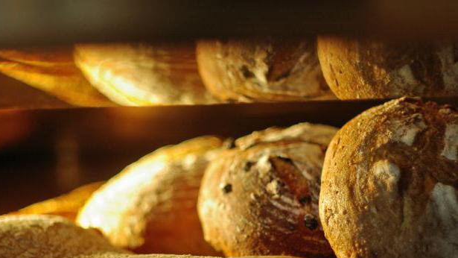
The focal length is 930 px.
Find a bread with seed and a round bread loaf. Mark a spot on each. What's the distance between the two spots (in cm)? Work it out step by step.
Bread with seed: at (268, 194), depth: about 109.6 cm
Round bread loaf: at (155, 200), depth: about 122.8 cm
Gap across the image: about 13.9 cm
Depth gap = 122.8 - 109.6 = 13.2 cm
Total distance = sqrt(gap across the image^2 + depth gap^2) = sqrt(13.9^2 + 13.2^2) = 19.2 cm
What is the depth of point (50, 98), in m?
0.87
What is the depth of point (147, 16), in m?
0.72
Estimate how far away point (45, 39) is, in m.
0.73
